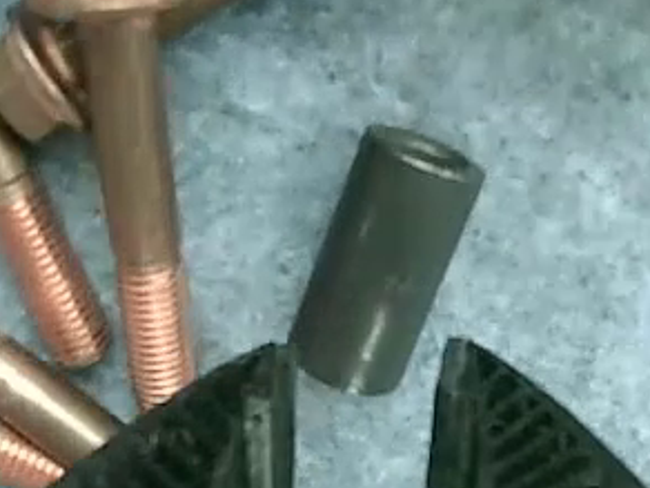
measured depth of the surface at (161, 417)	11 cm
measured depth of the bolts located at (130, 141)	13 cm
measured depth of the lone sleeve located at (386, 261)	13 cm
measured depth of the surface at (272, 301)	15 cm
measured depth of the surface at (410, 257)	13 cm
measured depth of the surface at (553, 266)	15 cm
